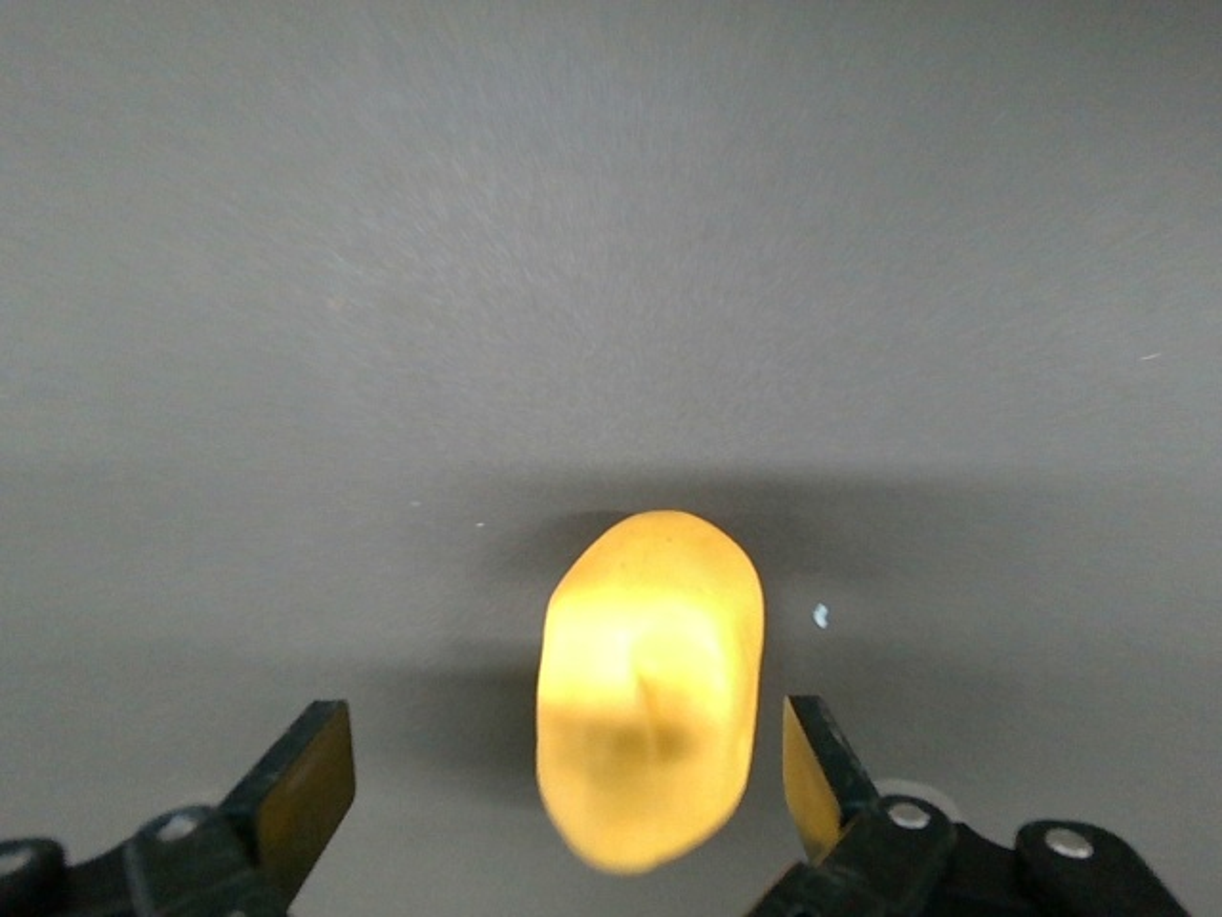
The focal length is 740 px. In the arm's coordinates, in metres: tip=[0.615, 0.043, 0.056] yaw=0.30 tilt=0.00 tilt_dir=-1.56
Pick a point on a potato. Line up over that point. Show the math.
Potato: pixel (652, 688)
Where the gripper would land: (571, 736)
Error right in the image ≈ 0.018 m
Error up in the image ≈ 0.012 m
Image right, in the arm's axes = (cos(yaw), sin(yaw)) = (cos(0.30), sin(0.30)) = (0.955, 0.296)
Image up, in the arm's axes = (-sin(yaw), cos(yaw)) = (-0.296, 0.955)
Move = error right * image right + error up * image up = 0.018 * (0.955, 0.296) + 0.012 * (-0.296, 0.955) = (0.014, 0.017) m
New position = tip + move = (0.615, 0.043) + (0.014, 0.017) = (0.629, 0.060) m
Length of the move = sqrt(0.014^2 + 0.017^2) = 0.022 m
Lined up before the move (within 0.02 m)? 0.022 >= 0.02, so no
